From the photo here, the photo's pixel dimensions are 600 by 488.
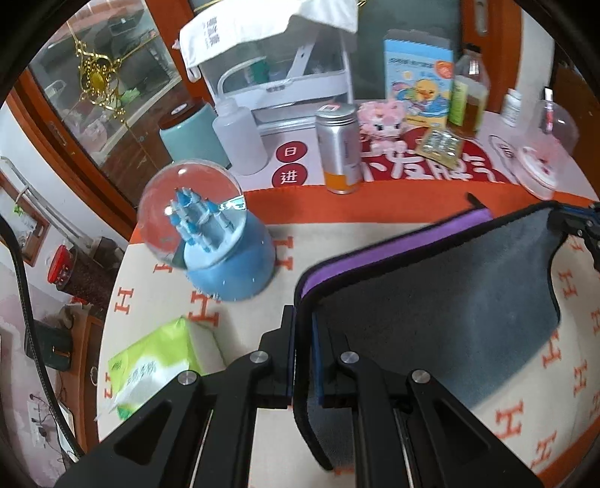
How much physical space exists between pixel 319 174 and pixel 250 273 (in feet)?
0.62

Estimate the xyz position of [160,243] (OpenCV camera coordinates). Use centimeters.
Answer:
(-11.1, -0.8, 16.2)

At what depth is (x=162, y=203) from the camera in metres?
0.15

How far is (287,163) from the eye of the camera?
0.35m

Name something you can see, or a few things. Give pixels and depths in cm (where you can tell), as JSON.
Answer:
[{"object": "metal can", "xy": [339, 146], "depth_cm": 23.6}, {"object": "blue snow globe", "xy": [210, 240], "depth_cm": 19.1}, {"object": "towel", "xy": [443, 300]}, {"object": "green tissue pack", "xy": [150, 368], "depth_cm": 16.0}]

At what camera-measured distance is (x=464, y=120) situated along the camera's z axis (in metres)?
0.28

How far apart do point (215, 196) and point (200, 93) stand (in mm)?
354

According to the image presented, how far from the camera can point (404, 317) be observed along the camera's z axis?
16.6 cm

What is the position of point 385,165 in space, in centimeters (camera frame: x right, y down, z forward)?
(13.0, -13.2, 31.1)

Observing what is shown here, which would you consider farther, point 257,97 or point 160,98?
point 160,98

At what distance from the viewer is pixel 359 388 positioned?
0.205 ft

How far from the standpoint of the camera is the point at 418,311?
0.550ft

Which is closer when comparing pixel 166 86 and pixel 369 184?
pixel 369 184

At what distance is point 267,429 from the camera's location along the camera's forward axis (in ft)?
0.57

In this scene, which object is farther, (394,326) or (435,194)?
(435,194)

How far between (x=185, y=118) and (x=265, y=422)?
407 millimetres

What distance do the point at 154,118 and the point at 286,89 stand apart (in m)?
1.28

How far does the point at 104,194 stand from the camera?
0.74 metres
